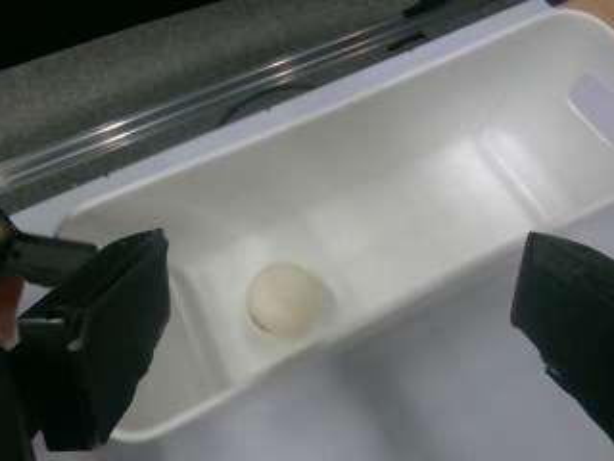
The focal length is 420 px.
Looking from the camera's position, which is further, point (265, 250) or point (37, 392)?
point (265, 250)

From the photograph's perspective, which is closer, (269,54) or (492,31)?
(492,31)

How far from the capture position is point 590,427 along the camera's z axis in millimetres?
221

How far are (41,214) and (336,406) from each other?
0.238m

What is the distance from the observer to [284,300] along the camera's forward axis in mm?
251

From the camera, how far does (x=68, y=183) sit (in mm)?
1131

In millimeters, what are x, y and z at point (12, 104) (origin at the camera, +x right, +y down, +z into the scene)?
(-884, -378, 1225)

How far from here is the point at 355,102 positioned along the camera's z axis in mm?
197

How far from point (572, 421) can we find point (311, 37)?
124.6 centimetres

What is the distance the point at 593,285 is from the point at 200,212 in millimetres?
183

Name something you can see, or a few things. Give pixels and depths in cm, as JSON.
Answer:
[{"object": "ball", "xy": [288, 298], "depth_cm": 25.2}]

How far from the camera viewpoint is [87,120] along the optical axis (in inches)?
46.76

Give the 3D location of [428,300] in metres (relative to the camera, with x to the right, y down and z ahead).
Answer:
(0.072, 0.041, 0.249)

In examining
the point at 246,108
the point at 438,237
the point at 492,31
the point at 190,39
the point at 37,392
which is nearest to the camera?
the point at 37,392

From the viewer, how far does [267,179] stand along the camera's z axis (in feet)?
0.729

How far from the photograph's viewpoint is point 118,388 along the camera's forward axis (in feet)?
0.231

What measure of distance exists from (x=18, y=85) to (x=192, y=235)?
4.525 feet

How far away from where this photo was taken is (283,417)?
228mm
